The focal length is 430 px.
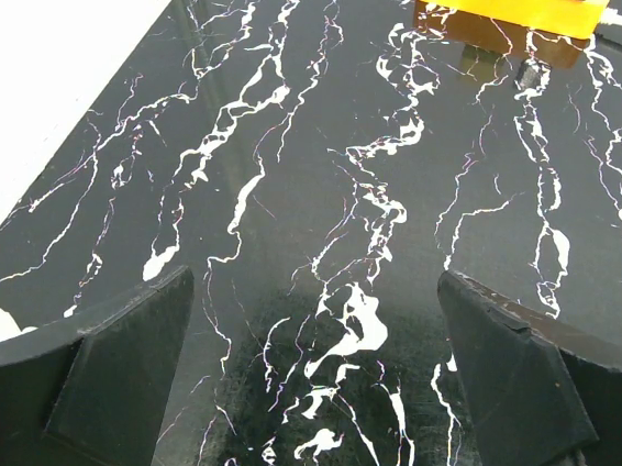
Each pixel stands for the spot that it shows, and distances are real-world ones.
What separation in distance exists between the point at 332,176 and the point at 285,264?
0.073 meters

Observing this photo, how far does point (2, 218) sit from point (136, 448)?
0.794 feet

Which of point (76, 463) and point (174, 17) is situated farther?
point (174, 17)

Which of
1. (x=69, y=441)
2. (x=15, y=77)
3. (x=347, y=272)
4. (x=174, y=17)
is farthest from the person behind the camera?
(x=174, y=17)

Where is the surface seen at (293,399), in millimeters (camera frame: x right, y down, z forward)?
(-8, 83, 213)

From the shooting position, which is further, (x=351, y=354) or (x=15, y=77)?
(x=15, y=77)

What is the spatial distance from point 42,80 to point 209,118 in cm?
14.7

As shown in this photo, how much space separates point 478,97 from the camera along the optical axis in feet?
1.068

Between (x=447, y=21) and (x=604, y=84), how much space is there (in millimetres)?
142

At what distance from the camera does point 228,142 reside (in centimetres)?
31.0

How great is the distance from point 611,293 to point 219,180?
248 millimetres

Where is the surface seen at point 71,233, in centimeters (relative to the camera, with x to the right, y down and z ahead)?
(-15.1, 0.0, 27.3)

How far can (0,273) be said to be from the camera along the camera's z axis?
0.260 metres

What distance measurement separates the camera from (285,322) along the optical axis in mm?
234

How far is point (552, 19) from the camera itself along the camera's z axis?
35.8cm

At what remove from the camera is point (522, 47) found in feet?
1.169

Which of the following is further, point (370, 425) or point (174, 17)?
point (174, 17)

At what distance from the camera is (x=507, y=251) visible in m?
0.252

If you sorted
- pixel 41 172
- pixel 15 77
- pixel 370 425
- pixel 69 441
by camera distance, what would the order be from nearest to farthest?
1. pixel 69 441
2. pixel 370 425
3. pixel 41 172
4. pixel 15 77

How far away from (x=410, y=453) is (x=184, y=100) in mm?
288

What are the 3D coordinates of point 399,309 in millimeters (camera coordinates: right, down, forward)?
(49, 42, 236)

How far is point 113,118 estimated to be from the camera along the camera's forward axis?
329 millimetres

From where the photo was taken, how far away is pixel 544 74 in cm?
33.7
